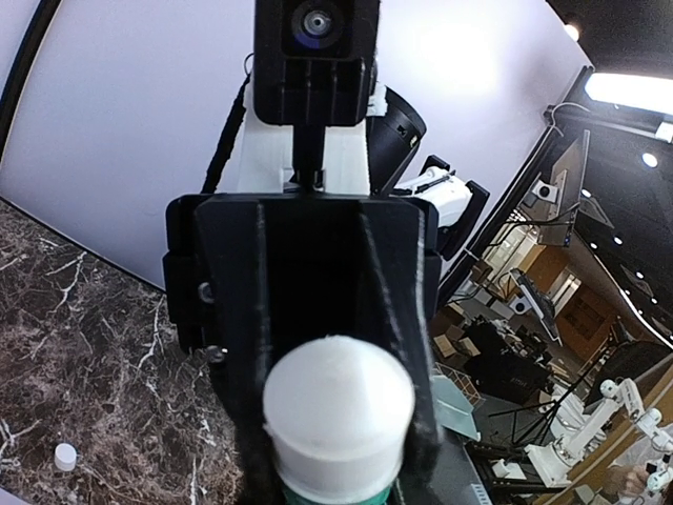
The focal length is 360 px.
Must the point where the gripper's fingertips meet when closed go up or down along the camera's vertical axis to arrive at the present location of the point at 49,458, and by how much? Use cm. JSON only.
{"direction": "down", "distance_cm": 16.0}

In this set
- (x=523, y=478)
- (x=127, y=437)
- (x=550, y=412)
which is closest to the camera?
(x=127, y=437)

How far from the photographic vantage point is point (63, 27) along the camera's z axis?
0.460 meters

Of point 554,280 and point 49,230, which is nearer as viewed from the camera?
point 49,230

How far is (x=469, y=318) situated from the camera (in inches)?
146.73

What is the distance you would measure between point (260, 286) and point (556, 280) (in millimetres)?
5899

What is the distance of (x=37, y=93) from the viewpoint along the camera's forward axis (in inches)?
19.66

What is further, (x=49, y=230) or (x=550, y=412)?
(x=550, y=412)

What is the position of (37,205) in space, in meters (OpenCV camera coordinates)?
(-0.610, -0.101, 0.584)

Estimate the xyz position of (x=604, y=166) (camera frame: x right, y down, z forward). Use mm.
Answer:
(3228, -1015, 3275)

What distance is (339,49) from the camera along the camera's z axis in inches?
3.90

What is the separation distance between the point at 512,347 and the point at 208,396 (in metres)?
3.401

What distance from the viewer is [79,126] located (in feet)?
1.787

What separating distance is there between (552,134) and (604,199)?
15.173ft

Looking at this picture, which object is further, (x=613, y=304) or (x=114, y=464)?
(x=613, y=304)

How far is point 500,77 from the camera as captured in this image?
60.9 centimetres

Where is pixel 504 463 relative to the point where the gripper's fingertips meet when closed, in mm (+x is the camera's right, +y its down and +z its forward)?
(445, 477, 641)

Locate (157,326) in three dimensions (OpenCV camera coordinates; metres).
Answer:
(-0.282, 0.120, 0.544)

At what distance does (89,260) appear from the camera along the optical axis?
557mm

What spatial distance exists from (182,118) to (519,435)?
351.9 centimetres

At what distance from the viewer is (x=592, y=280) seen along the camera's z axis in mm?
4533

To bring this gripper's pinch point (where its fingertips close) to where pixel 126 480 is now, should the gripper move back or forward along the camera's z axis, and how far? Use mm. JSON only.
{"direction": "forward", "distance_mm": 206}

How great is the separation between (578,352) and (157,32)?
5789 mm

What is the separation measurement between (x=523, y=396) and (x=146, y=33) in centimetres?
418.7

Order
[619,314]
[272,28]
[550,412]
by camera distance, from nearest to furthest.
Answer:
[272,28], [550,412], [619,314]

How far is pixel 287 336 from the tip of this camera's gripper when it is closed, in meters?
0.043

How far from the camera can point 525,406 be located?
3.333 meters
